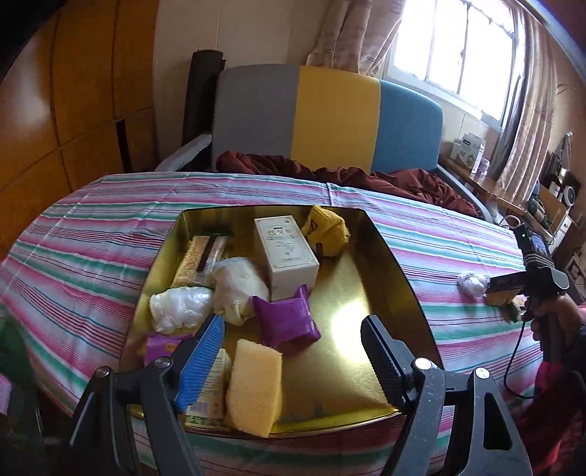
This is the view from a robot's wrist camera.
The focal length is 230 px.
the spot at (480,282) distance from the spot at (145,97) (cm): 159
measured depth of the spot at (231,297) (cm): 21
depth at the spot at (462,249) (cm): 39
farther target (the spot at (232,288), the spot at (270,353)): spot at (232,288)
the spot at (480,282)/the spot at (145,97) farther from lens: spot at (145,97)
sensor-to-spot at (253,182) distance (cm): 48
